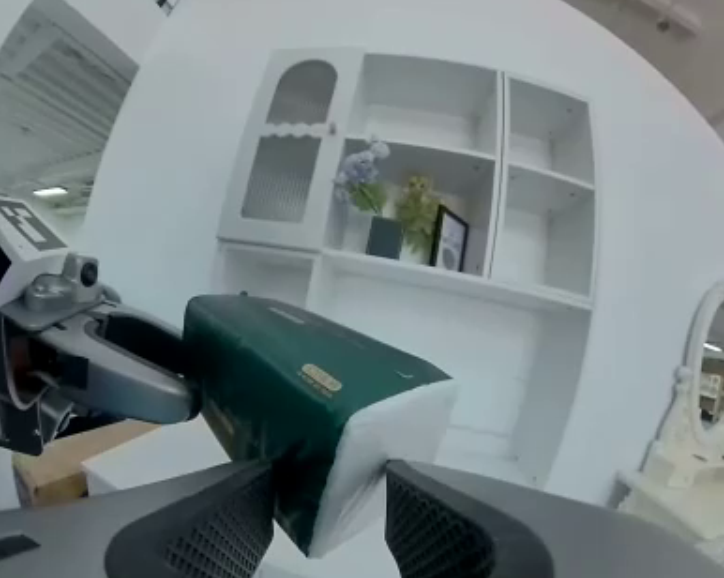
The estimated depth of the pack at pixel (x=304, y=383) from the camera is 3.8 inches.
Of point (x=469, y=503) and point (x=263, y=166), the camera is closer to point (x=469, y=503).
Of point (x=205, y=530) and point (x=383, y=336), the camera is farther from point (x=383, y=336).
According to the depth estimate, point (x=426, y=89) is 32.9 inches from the camera.
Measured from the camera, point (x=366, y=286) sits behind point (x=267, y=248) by 8.5 inches.
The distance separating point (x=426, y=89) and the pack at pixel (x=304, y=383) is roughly 41.0 inches.
